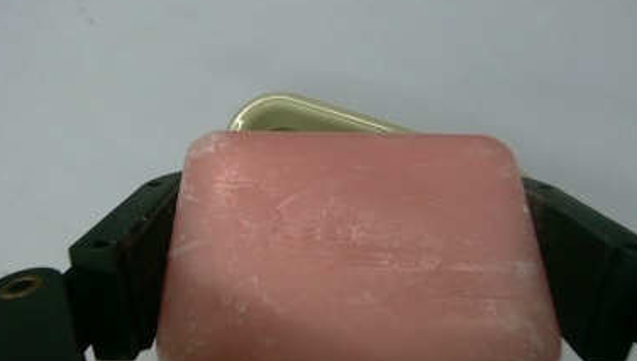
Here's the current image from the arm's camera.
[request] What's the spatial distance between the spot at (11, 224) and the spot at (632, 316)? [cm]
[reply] ~24.0 cm.
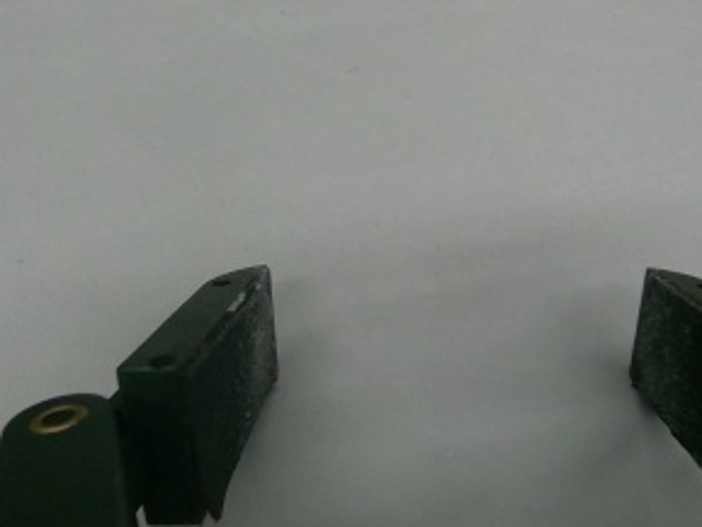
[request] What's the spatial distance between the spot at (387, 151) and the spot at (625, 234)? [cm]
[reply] ~6.3 cm.
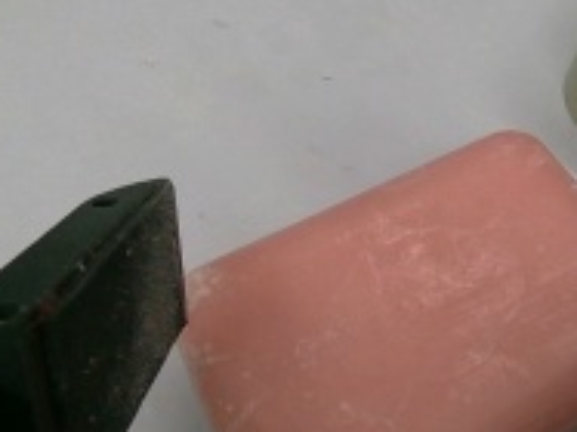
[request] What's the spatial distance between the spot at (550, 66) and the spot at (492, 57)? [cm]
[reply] ~1.6 cm.
